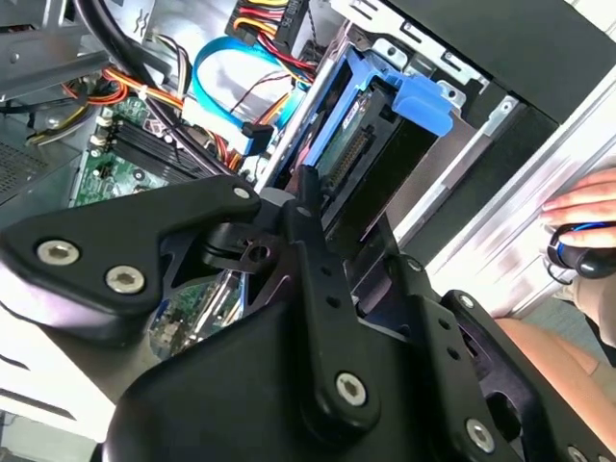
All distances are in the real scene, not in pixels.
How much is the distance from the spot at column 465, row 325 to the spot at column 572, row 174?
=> ~33.7 cm
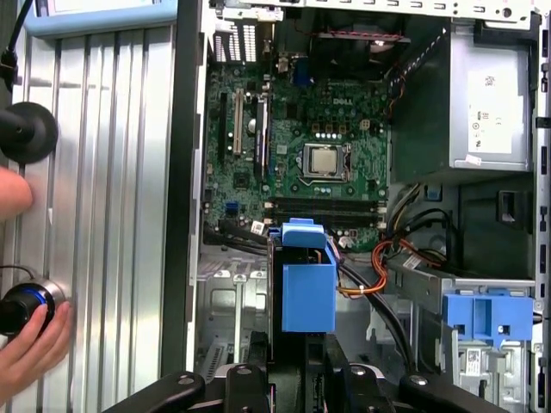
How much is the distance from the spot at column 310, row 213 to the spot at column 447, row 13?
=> ~25.9 cm
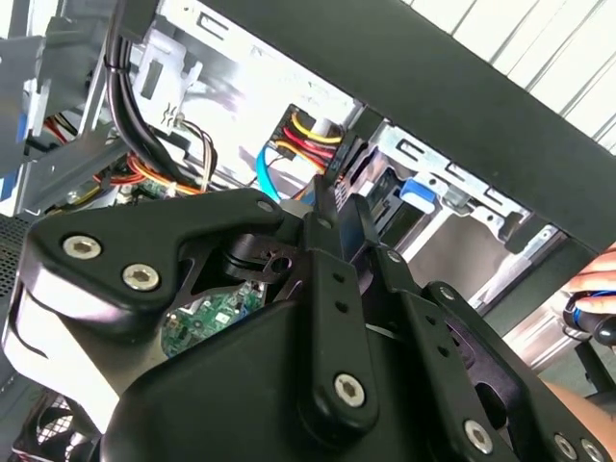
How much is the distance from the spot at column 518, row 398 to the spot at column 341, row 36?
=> ~12.5 cm
